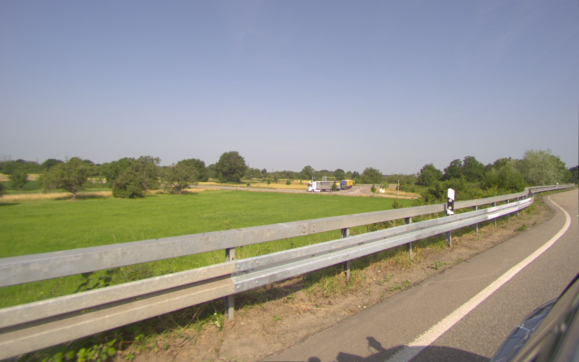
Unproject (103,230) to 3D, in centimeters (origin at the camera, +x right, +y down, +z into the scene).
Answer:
(-2030, 564, 3339)

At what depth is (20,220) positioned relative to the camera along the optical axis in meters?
38.2

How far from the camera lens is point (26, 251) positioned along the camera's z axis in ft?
78.6

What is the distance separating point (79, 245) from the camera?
85.1 feet

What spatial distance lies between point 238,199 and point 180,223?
37.4 metres

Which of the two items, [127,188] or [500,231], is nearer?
[500,231]

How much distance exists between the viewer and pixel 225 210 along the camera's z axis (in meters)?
54.2

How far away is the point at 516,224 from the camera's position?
10297 millimetres

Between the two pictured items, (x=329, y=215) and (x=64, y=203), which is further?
(x=64, y=203)

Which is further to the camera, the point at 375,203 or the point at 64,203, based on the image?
the point at 375,203

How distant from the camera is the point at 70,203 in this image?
2269 inches

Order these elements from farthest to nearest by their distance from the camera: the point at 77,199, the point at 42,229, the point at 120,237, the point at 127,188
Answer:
the point at 127,188, the point at 77,199, the point at 42,229, the point at 120,237

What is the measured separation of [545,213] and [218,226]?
31661 millimetres

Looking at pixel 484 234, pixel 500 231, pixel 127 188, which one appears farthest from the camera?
pixel 127 188

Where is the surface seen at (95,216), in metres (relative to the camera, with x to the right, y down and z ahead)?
(-27.22, 5.38, 42.81)

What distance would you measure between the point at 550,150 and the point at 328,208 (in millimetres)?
40650

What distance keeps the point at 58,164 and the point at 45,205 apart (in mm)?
12531

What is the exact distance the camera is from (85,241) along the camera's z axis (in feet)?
91.1

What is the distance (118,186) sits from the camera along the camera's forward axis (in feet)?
246

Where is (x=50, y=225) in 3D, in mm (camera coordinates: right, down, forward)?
(-27835, 5403, 35396)

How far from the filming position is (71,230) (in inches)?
1309

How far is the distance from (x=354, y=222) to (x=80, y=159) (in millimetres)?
58806

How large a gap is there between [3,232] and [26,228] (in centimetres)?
232
